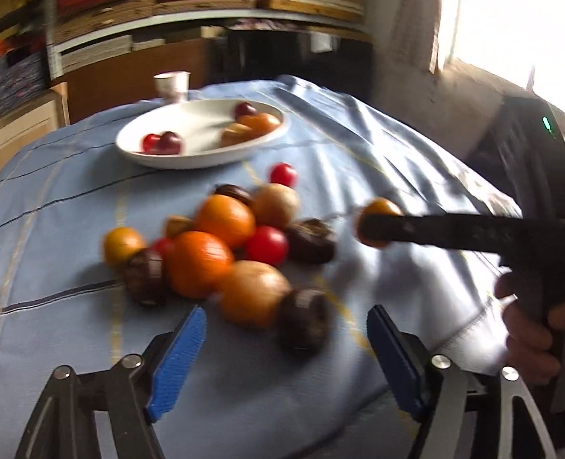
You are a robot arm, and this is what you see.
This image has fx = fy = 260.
The dark brown fruit located at (304, 324) appears at a camera distance of 132 mm.
In this image, the depth of the surface at (359, 435) is roughly 101 mm.
From where the picture was taken, the paper cup located at (172, 85) is about 476 mm away.
Checking the surface at (266, 56) against the surface at (397, 82), the one with less depth is the surface at (266, 56).
Measured from the camera, the surface at (472, 236) is 100 mm away.
From where the picture was taken, the surface at (301, 291) is about 144 mm away.
The estimated depth of the surface at (181, 406) from the camera is 115 mm.
The camera depth at the surface at (272, 66) is 1226 mm.
